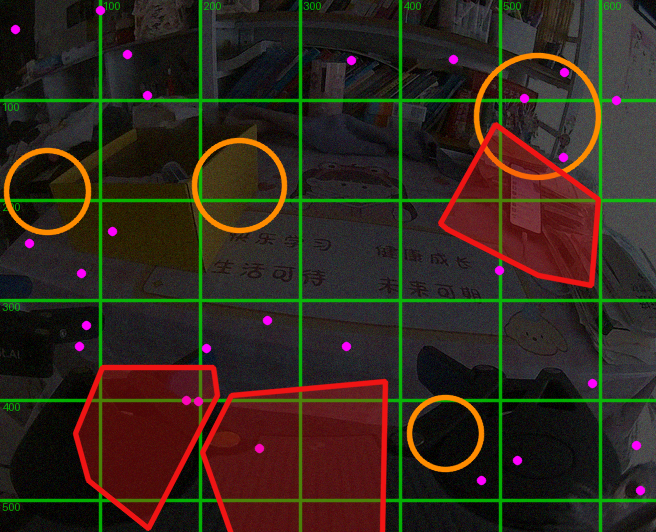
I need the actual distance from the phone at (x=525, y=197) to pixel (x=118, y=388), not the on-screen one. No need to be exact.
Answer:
About 634 mm.
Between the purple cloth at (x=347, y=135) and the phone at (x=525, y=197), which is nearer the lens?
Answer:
The phone.
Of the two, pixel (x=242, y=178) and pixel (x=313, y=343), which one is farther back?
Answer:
Pixel (x=242, y=178).
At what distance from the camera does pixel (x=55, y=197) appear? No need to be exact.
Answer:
About 292 mm.
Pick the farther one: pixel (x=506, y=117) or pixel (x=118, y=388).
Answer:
Pixel (x=506, y=117).
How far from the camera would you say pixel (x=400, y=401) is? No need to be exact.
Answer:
About 311 mm.
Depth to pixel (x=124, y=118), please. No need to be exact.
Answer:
About 686 mm.
